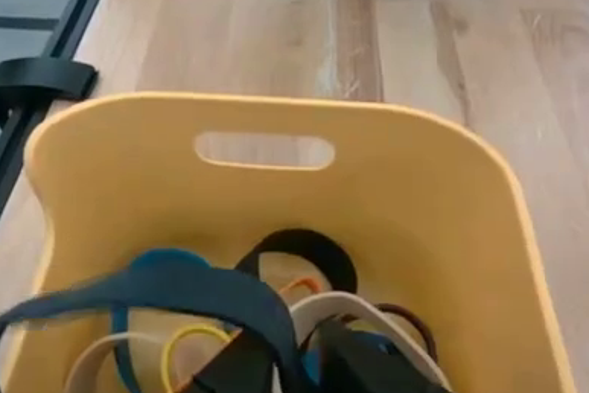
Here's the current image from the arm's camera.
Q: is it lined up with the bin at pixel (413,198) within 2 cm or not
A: no
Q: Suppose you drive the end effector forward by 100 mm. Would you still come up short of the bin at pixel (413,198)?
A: no
